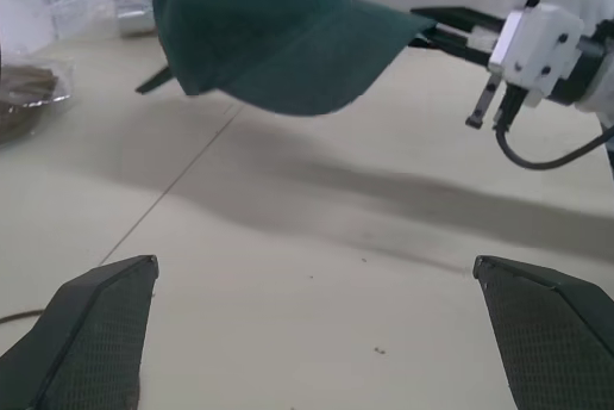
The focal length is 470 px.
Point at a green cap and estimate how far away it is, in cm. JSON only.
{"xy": [259, 23], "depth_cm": 37.3}
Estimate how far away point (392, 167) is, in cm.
44.0
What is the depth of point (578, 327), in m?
0.068
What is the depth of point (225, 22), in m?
0.377
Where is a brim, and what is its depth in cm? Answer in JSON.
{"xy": [326, 68], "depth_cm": 37.7}
